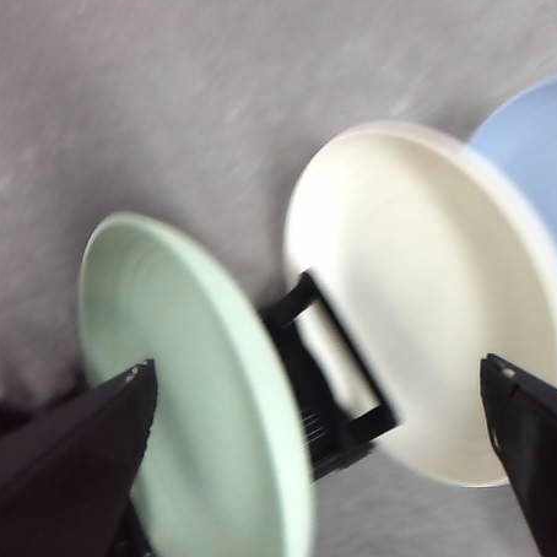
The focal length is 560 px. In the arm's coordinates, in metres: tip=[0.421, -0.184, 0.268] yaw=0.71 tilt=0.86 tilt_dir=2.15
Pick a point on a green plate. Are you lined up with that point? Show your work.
Green plate: at (188, 384)
Where the gripper would land if lowered straight down: (288, 439)
Error right in the image ~ -0.042 m
Error up in the image ~ 0.037 m
Image right, in the arm's axes = (cos(yaw), sin(yaw)) = (cos(0.71), sin(0.71)) = (0.758, 0.652)
Image up, in the arm's axes = (-sin(yaw), cos(yaw)) = (-0.652, 0.758)
Move = error right * image right + error up * image up = -0.042 * (0.758, 0.652) + 0.037 * (-0.652, 0.758) = (-0.056, 0.001) m
New position = tip + move = (0.421, -0.184) + (-0.056, 0.001) = (0.365, -0.183) m
Distance to move = sqrt((-0.056)**2 + 0.001**2) = 0.056 m
Lined up (within 0.02 m)? 0.056 >= 0.02, so no
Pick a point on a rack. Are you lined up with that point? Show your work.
Rack: at (329, 391)
Where the gripper would land if lowered straight down: (288, 439)
Error right in the image ~ 0.038 m
Error up in the image ~ 0.055 m
Image right, in the arm's axes = (cos(yaw), sin(yaw)) = (cos(0.71), sin(0.71)) = (0.758, 0.652)
Image up, in the arm's axes = (-sin(yaw), cos(yaw)) = (-0.652, 0.758)
Move = error right * image right + error up * image up = 0.038 * (0.758, 0.652) + 0.055 * (-0.652, 0.758) = (-0.007, 0.066) m
New position = tip + move = (0.421, -0.184) + (-0.007, 0.066) = (0.414, -0.118) m
Distance to move = sqrt((-0.007)**2 + 0.066**2) = 0.066 m
Lined up (within 0.02 m)? 0.066 >= 0.02, so no
